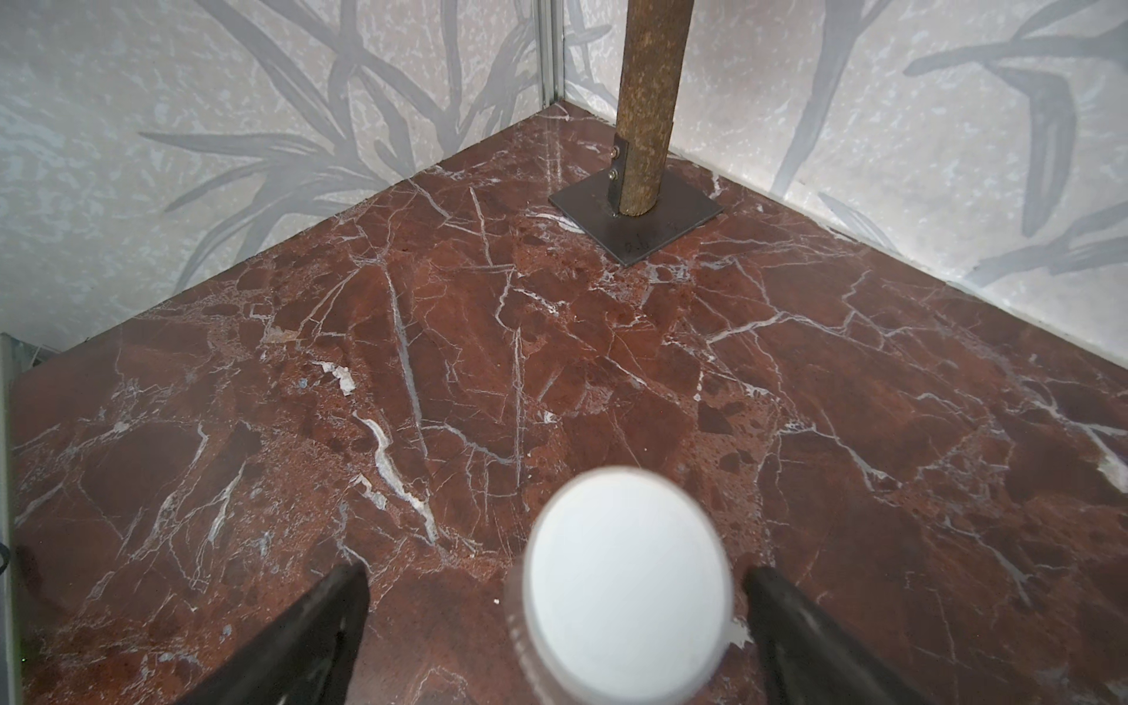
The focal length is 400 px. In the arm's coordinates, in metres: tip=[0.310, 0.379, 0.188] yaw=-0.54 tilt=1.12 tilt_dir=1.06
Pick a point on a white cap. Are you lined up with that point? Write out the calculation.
White cap: at (628, 586)
Where the gripper would land if lowered vertically: (553, 581)
Gap right in the image ≈ 0.016 m
Gap up in the image ≈ -0.005 m
Image right, in the arm's axes = (cos(yaw), sin(yaw)) = (cos(-0.54), sin(-0.54)) = (0.858, -0.514)
Image up, in the arm's axes = (-sin(yaw), cos(yaw)) = (0.514, 0.858)
Move = gap right × image right + gap up × image up = 0.016 × (0.858, -0.514) + (-0.005) × (0.514, 0.858) = (0.011, -0.013) m
Target = tip + move = (0.310, 0.379) + (0.011, -0.013) = (0.321, 0.366) m
Length of the move = √(0.011² + (-0.013)²) = 0.017 m
Lined up (within 0.02 m)? 0.017 < 0.02, so yes
